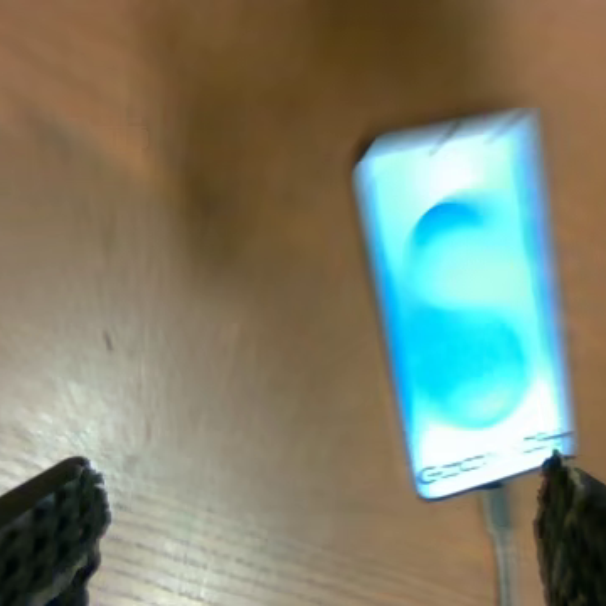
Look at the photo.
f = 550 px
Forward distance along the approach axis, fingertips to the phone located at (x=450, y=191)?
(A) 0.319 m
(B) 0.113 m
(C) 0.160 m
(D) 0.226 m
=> (C) 0.160 m
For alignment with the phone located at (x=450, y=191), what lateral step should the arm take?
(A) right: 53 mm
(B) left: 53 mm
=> (A) right: 53 mm
